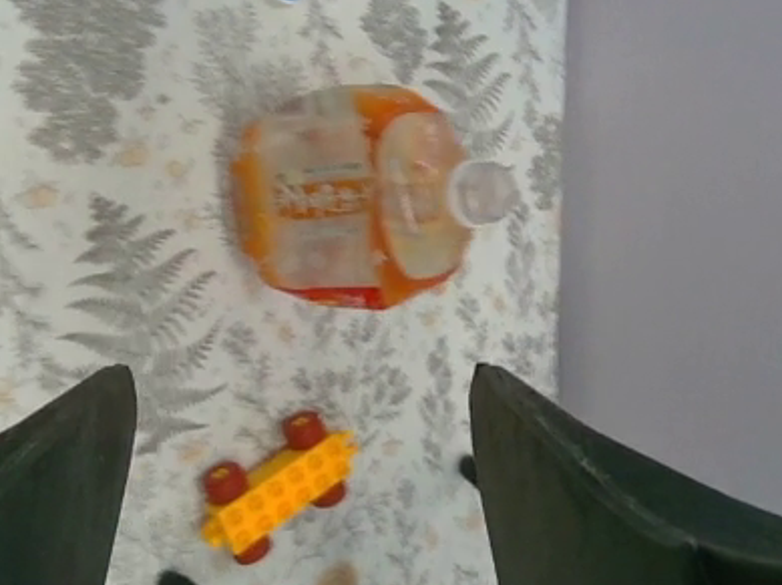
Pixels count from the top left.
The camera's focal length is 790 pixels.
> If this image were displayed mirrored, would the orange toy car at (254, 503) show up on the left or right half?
right
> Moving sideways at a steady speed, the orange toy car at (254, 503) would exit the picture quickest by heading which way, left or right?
left
